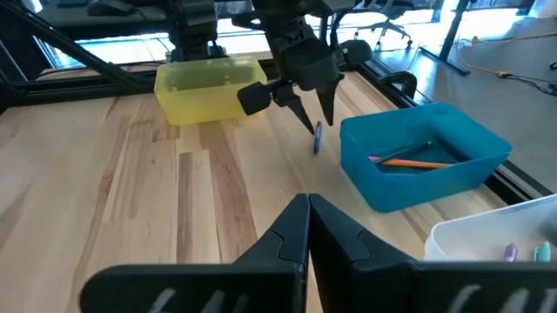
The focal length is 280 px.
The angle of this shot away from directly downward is 50°.
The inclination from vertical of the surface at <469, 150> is 4°.
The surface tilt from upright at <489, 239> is 8°.
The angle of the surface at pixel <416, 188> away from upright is 3°.
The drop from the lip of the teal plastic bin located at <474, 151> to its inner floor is 6.1 centimeters.
